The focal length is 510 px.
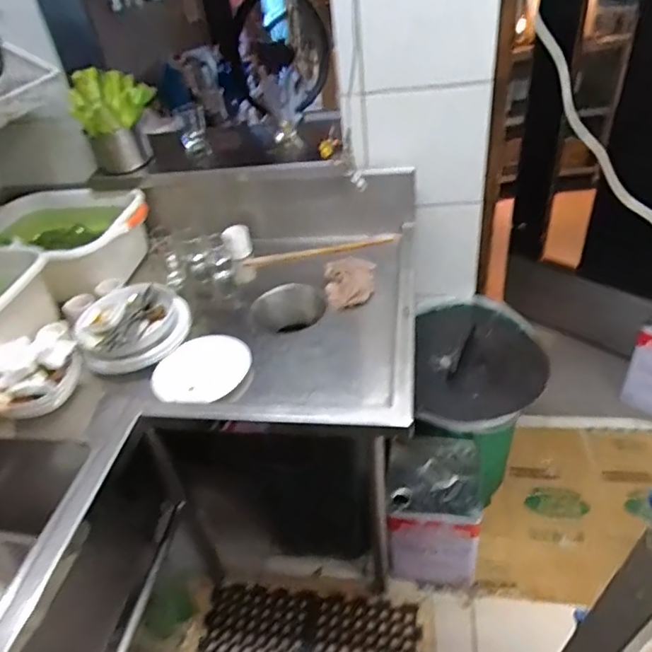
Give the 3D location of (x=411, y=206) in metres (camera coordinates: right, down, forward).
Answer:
(0.223, -0.314, 1.343)

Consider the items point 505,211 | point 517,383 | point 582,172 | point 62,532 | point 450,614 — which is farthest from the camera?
point 505,211

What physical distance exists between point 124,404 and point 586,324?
6.050 ft

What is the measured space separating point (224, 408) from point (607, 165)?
0.907 metres

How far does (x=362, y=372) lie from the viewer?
1069mm

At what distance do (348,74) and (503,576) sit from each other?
140.0cm

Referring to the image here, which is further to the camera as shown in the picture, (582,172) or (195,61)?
(195,61)

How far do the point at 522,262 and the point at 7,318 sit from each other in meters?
1.915

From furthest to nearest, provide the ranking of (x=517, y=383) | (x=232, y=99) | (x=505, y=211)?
(x=232, y=99), (x=505, y=211), (x=517, y=383)

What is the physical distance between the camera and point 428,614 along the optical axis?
138.2 centimetres

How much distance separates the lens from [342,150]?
129.2cm

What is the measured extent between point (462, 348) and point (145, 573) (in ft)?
2.988

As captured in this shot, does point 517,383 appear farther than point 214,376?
Yes

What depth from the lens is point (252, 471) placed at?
1.474 metres

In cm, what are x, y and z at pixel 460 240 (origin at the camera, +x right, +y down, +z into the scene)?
(39.9, -25.4, 152.7)

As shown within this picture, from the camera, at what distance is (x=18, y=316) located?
1.048m

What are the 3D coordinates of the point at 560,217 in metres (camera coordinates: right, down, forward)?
(0.931, -0.431, 2.035)

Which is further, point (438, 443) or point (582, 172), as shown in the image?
point (582, 172)

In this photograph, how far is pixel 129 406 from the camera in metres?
0.977

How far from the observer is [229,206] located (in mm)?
1541

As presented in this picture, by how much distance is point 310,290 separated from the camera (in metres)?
1.294

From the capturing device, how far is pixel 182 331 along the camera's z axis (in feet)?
3.667

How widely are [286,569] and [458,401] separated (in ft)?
2.489
